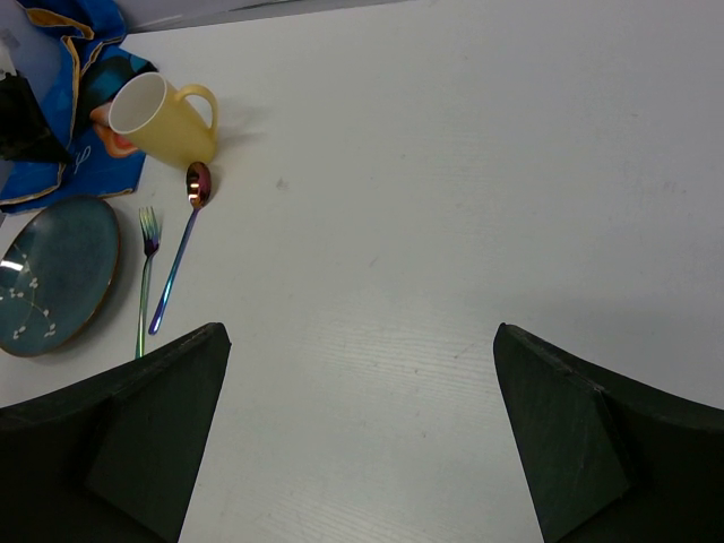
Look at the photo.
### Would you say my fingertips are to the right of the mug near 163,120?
yep

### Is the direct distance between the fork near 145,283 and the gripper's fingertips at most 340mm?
nope

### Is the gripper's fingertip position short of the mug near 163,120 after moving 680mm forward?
nope

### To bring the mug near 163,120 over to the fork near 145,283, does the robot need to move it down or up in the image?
down

